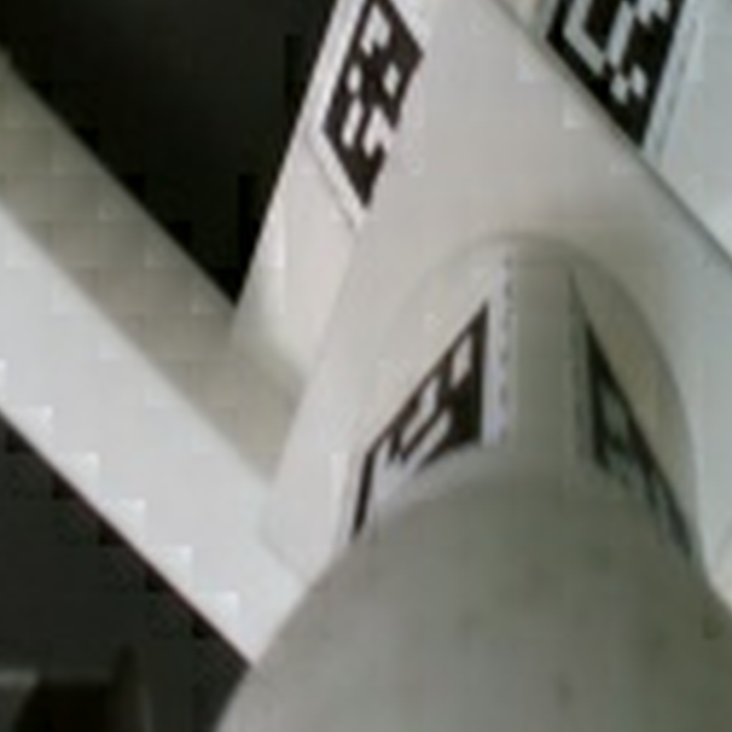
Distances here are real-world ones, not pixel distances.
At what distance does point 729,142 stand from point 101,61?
0.406 feet

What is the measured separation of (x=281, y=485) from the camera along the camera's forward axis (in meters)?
0.136

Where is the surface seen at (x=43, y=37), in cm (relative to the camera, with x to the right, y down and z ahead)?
(-6.6, -3.8, 19.1)

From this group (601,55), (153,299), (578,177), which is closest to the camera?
(578,177)

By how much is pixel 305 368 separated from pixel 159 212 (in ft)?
0.127

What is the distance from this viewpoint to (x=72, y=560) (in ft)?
0.709

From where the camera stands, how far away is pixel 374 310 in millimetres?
128

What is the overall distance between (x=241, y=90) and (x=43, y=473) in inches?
2.71

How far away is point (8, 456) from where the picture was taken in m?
0.213

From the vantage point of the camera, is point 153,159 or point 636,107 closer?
point 636,107

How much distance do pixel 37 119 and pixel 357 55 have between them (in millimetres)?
68

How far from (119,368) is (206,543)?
0.95 inches

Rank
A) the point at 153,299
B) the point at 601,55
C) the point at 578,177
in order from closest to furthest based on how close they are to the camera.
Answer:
the point at 578,177 < the point at 601,55 < the point at 153,299

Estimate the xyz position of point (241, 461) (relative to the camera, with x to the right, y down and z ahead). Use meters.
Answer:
(-0.023, 0.010, 0.175)

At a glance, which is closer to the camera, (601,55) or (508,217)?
(508,217)

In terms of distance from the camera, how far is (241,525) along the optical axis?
17.5cm

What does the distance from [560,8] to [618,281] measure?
47mm

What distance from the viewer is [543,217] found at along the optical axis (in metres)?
0.121

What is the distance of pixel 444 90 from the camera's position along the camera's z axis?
4.73 inches

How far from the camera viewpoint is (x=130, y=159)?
7.64 inches

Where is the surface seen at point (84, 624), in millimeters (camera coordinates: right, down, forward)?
(-64, 33, 219)

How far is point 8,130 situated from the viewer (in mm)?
182

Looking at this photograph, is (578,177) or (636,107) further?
(636,107)
